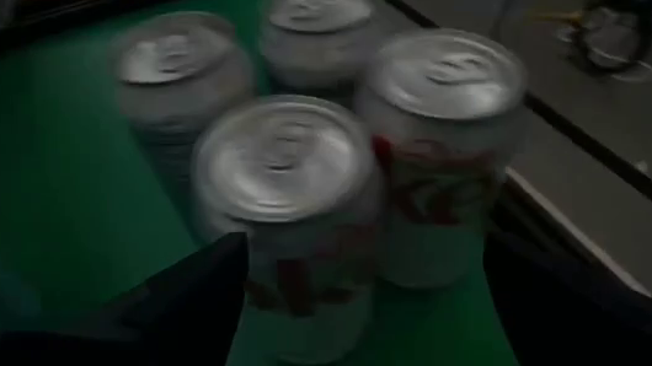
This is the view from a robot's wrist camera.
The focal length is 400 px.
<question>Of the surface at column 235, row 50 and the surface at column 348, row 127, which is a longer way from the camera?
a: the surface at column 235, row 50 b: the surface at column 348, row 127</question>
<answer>a</answer>
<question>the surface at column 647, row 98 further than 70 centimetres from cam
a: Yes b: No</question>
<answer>a</answer>
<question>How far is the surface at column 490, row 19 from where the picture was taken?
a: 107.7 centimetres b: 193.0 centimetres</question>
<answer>b</answer>
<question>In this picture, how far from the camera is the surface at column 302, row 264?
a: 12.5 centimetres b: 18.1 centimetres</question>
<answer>a</answer>
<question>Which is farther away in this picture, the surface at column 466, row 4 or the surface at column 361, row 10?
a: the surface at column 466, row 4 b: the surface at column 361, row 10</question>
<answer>a</answer>
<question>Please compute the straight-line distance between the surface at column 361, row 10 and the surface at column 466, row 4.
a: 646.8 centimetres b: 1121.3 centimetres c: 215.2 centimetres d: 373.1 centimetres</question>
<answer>c</answer>
